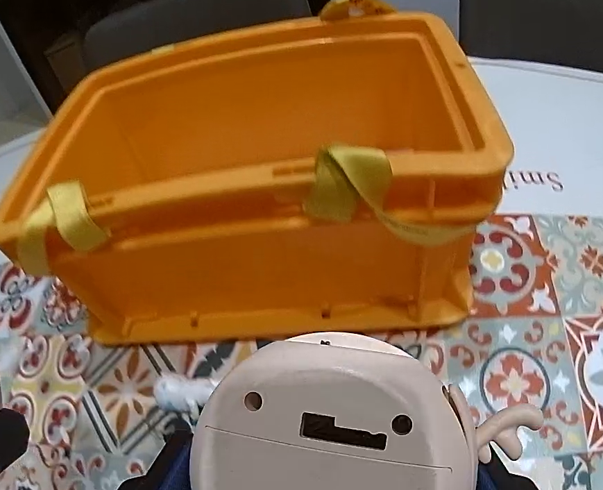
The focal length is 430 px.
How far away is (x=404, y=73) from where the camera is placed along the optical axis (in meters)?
0.311

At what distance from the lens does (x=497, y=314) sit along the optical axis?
0.277 meters

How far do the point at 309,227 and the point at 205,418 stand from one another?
0.425 feet

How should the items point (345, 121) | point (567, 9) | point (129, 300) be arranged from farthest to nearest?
point (567, 9), point (345, 121), point (129, 300)

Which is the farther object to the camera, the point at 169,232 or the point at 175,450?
the point at 169,232

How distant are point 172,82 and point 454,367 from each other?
305mm

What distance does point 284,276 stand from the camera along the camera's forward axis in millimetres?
254

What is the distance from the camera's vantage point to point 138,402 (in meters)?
0.283

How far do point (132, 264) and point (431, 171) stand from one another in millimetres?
171

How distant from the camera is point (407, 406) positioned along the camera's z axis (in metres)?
0.081

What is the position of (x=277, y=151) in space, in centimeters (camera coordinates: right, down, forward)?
(-2.2, -8.5, 38.0)

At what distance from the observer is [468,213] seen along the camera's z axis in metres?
0.189

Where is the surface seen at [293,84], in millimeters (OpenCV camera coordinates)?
(-7, -130, 328)

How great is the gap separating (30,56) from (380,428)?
1340 mm

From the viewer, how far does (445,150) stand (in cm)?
24.1

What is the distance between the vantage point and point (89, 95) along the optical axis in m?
0.317

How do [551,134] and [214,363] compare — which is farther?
[551,134]

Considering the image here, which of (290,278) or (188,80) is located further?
(188,80)

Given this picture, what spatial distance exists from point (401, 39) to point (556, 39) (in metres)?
0.370

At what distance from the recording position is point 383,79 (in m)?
0.318

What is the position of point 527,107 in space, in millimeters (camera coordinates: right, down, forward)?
(252, -169, 428)

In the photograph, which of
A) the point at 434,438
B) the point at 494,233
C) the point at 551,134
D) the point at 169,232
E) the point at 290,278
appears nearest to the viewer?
the point at 434,438
